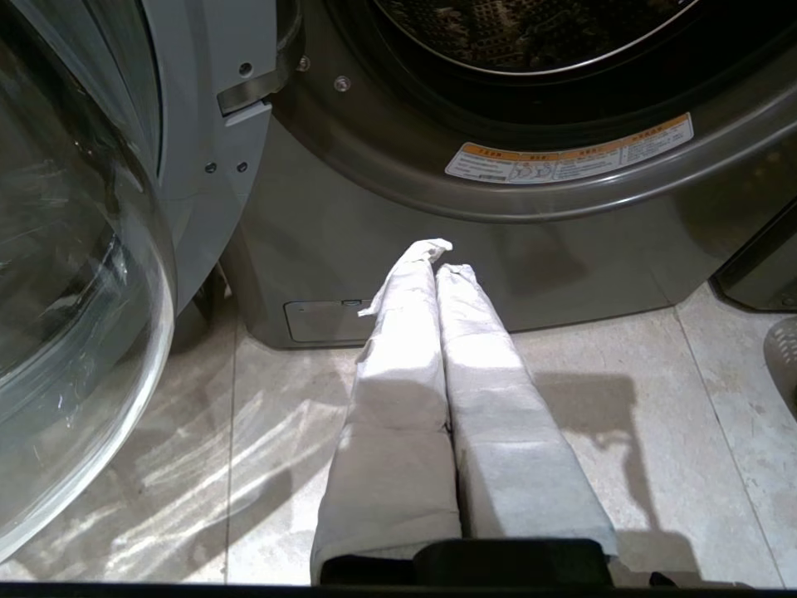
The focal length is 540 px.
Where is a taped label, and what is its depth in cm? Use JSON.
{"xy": [488, 164], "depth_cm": 51.4}
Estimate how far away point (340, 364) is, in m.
0.755
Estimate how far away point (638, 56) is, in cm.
52.0
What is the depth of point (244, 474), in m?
0.677
